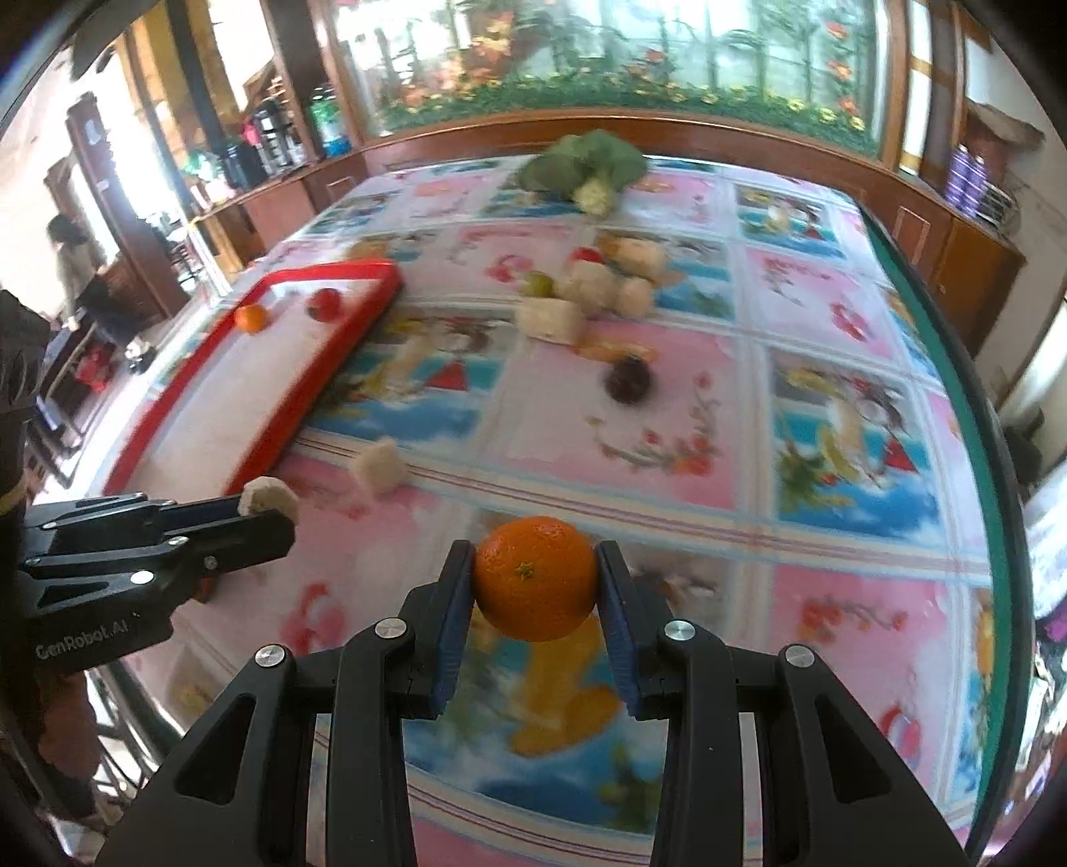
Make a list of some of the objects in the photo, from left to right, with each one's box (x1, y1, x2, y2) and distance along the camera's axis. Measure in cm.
- red and white tray: [105, 260, 401, 502]; 26.6 cm
- beige food cube: [237, 476, 299, 524]; 13.2 cm
- red tomato: [305, 287, 341, 322]; 29.2 cm
- beige food cube: [349, 437, 408, 497]; 19.6 cm
- beige food cube: [515, 298, 586, 345]; 23.7 cm
- green leafy vegetable: [517, 129, 648, 215]; 33.7 cm
- green fruit: [521, 271, 555, 297]; 26.5 cm
- beige food cube: [556, 260, 618, 317]; 24.6 cm
- red tomato: [569, 247, 605, 263]; 26.5 cm
- beige food cube: [613, 237, 669, 281]; 27.1 cm
- beige food cube: [614, 277, 656, 319]; 24.9 cm

